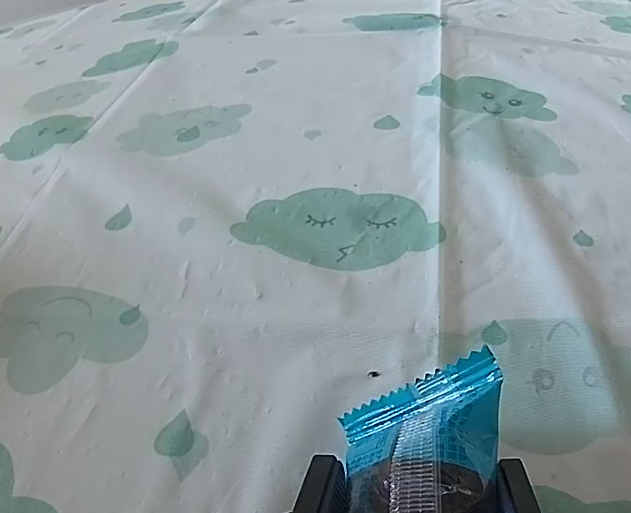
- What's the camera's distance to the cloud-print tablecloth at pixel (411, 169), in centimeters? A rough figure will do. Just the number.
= 22
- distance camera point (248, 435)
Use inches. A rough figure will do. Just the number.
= 5
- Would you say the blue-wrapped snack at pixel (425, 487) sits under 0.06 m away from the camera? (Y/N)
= N
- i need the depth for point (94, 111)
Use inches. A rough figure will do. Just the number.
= 12
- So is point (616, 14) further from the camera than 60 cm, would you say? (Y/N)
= N
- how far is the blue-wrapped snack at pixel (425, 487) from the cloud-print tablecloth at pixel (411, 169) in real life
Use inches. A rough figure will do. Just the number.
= 6
